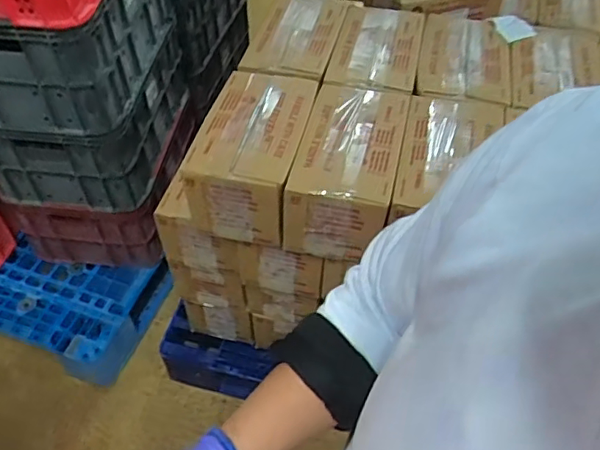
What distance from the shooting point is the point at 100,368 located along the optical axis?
146.5cm

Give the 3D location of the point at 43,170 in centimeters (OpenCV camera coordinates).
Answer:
(-54.8, -11.5, 122.6)

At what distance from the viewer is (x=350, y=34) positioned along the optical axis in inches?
45.29

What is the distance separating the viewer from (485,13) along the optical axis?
1358 mm

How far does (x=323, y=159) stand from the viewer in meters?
0.93

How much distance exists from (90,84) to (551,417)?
40.06 inches

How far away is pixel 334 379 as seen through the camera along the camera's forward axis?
42.6 cm

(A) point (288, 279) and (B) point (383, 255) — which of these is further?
(A) point (288, 279)

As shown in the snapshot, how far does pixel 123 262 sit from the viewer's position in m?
1.44

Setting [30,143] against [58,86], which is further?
[30,143]

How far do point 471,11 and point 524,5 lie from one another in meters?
0.34

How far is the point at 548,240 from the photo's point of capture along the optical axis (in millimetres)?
221

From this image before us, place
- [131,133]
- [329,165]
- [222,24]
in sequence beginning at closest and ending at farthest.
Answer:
[329,165] < [131,133] < [222,24]

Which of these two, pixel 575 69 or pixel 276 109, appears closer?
pixel 276 109

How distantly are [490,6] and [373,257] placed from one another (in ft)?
3.75

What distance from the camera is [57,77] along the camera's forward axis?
40.60 inches

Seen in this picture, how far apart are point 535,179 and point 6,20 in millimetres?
965

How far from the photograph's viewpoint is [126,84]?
1.18 m

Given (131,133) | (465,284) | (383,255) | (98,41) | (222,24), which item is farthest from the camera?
(222,24)

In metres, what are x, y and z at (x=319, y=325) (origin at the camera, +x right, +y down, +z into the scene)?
(0.015, 0.078, 0.450)

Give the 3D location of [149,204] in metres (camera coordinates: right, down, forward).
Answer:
(-0.360, -0.050, 1.378)

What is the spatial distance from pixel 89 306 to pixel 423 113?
3.078 ft

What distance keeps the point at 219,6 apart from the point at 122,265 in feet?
2.65
